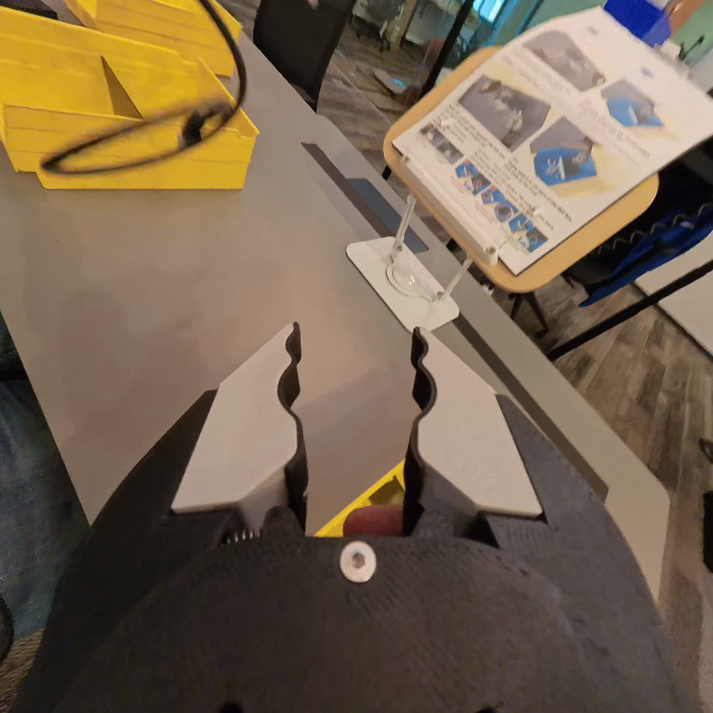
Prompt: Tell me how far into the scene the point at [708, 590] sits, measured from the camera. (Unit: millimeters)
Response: 1487mm.

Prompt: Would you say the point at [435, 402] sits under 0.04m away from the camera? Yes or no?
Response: No.

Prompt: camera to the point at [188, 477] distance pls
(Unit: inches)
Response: 2.6in.

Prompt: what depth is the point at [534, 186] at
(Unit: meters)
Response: 0.417m.

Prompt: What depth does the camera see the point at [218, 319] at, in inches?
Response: 15.3in.

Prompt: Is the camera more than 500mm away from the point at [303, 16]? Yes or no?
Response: Yes.

